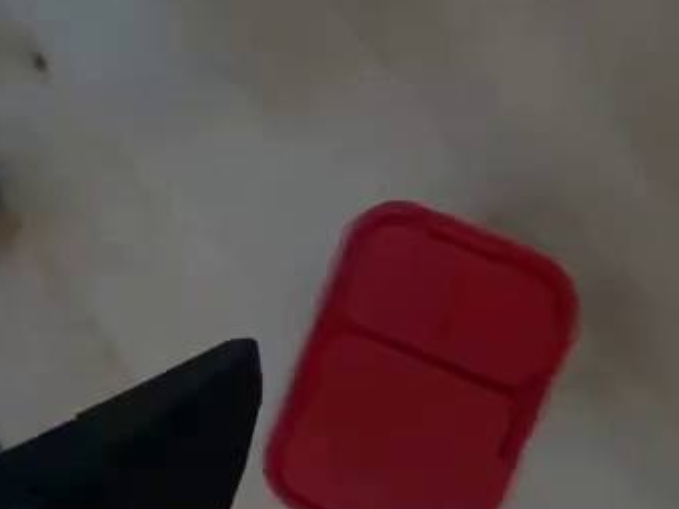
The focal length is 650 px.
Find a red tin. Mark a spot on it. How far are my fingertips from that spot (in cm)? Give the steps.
Where the fingertips would meet: at (490, 365), depth: about 10.9 cm
Red tin: at (425, 383), depth: about 12.3 cm
Forward = object depth - fingertip depth = 12.3 - 10.9 = 1.4 cm
Right of the fingertips: about -1.1 cm
Down from the fingertips: about 0.6 cm
Total distance = sqrt(forward^2 + right^2 + down^2) = sqrt(1.4^2 + (-1.1)^2 + 0.6^2) = 1.9 cm
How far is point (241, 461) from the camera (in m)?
0.098
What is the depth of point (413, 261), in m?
0.123
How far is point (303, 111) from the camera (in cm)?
20.9
